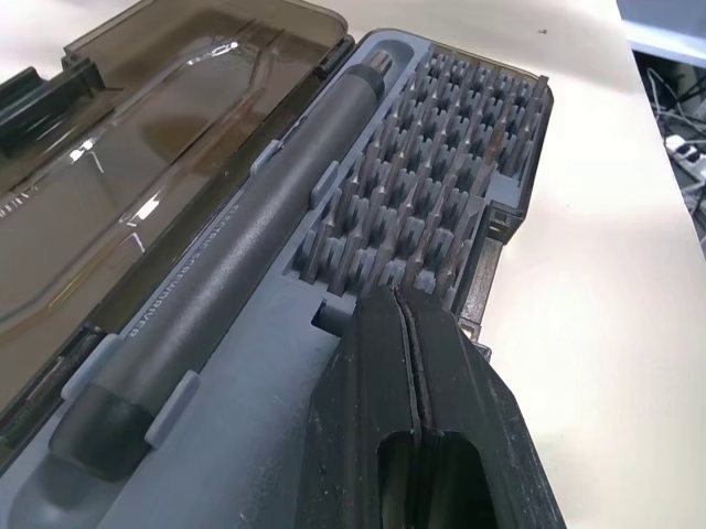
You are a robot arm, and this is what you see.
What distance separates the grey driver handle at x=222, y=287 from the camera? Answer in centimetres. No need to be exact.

10 cm.

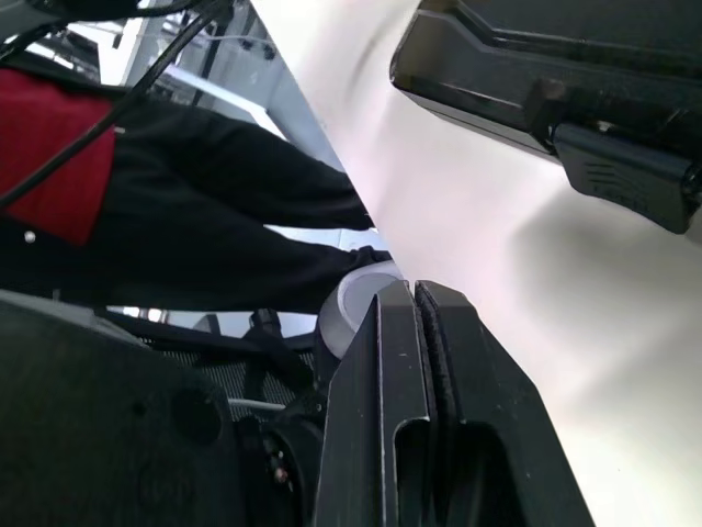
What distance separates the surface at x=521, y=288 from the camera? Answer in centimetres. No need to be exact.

15 cm.

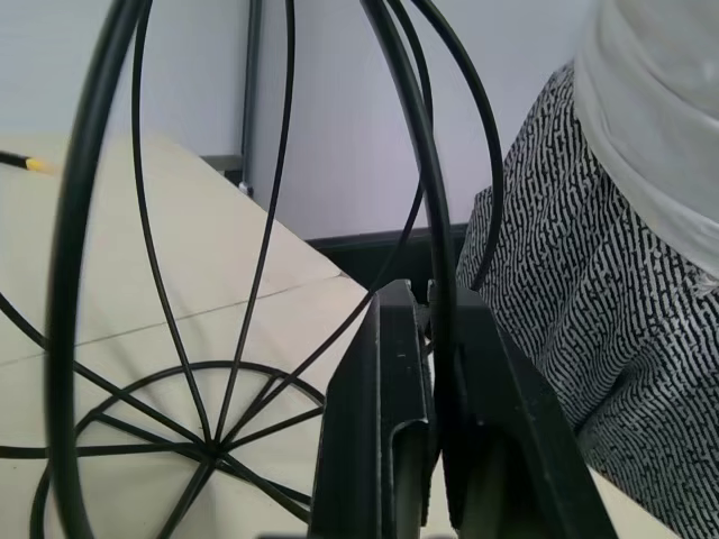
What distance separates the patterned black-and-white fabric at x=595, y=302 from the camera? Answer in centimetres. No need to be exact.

34 cm.

